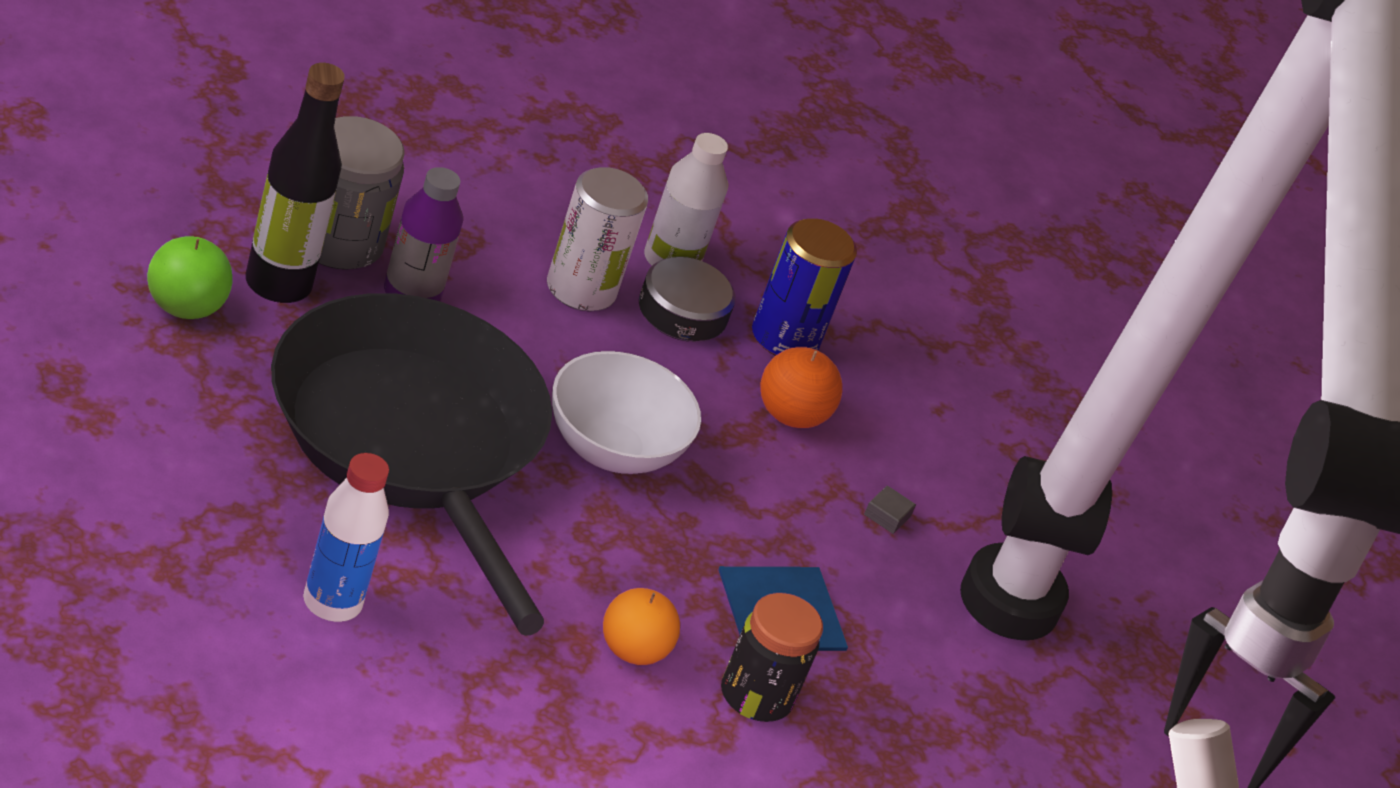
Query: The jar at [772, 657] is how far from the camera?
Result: 2.32 m
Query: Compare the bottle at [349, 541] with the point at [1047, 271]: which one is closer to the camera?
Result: the bottle at [349, 541]
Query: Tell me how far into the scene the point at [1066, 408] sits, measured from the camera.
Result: 2.78 m
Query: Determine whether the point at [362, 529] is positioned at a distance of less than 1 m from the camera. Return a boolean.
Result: false
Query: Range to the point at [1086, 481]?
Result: 2.41 m
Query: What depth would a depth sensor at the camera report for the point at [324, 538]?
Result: 2.29 m
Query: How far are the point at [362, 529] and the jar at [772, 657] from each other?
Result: 0.34 m
